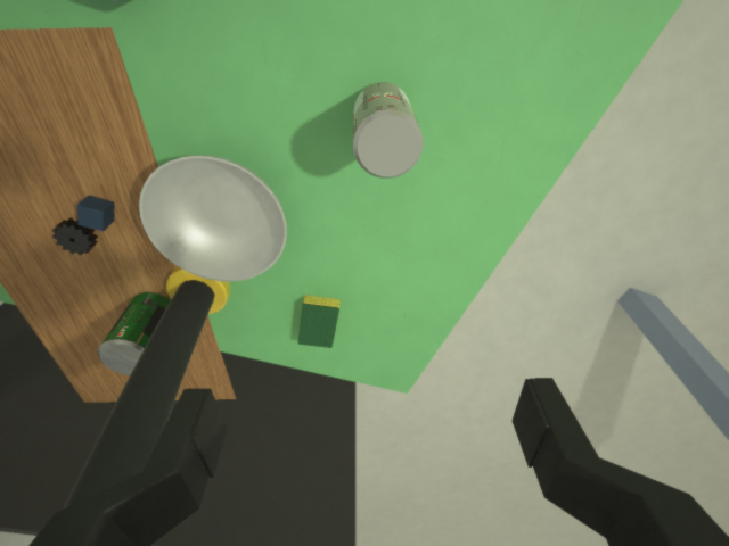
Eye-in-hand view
Prompt: Find the distance between the sponge at (318, 321) and the camera. Use a full sentence.
Response: The sponge at (318, 321) appears at a camera distance of 25.1 in.

Prompt: Compare the depth of the cube at (96, 213) and the can at (385, 131). Which is farther? Use a full sentence.
Response: Given the cube at (96, 213) and the can at (385, 131), the farther one from the lens is the cube.

Prompt: Can you tell how far the point at (582, 218) is from the camera? Use a full sentence.
Response: From the lens, the point at (582, 218) is about 55.0 in away.

Prompt: does the bowl at (213, 217) sit further than 38 in away from the lens
Response: No

Prompt: How far would I have to move to get from the point at (148, 158) to the bowl at (213, 217) in a straight line? Use a full sentence.
Response: The distance separating the point at (148, 158) and the bowl at (213, 217) is roughly 4.1 in.

